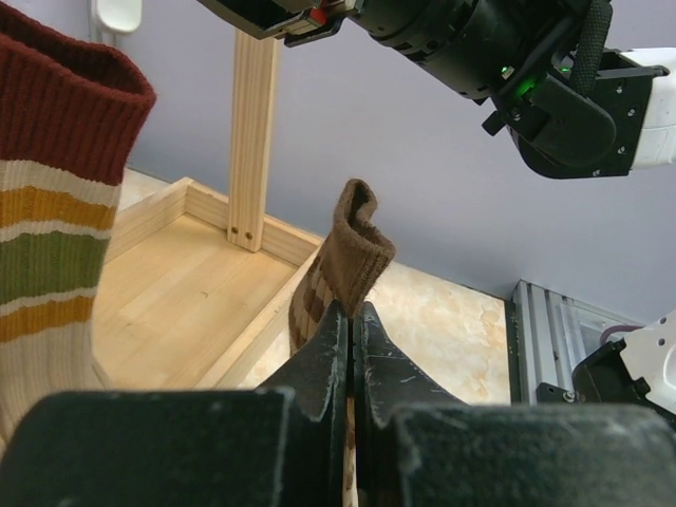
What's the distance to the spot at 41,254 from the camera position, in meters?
0.178 m
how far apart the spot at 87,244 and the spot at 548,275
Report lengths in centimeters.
69.5 cm
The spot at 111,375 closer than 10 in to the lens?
no
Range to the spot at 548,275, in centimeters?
72.3 cm
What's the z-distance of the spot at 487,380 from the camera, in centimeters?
55.6 cm
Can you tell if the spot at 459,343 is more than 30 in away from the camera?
no
